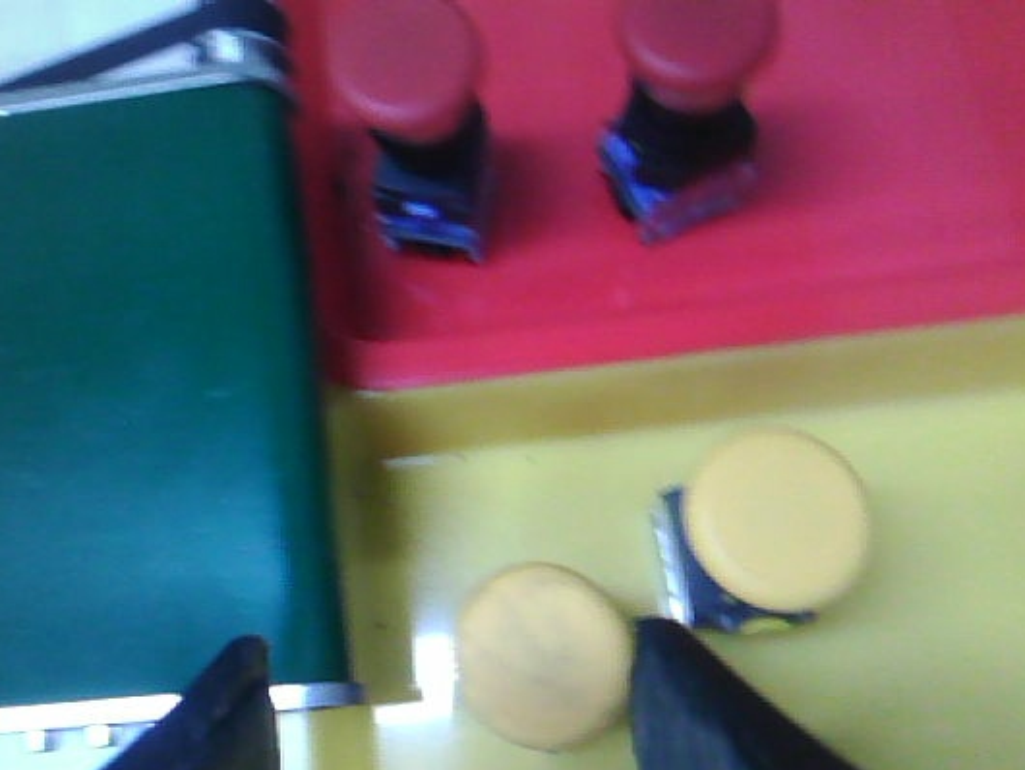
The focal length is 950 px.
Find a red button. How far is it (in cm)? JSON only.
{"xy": [403, 57], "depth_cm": 23.2}
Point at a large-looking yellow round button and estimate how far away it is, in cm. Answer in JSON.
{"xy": [778, 523], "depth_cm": 20.0}
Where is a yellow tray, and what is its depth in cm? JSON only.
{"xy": [933, 678], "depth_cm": 26.3}
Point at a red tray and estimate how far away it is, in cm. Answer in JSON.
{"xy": [909, 204], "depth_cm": 29.5}
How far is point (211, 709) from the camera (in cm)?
9.2
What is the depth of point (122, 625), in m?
0.214
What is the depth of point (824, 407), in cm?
28.1
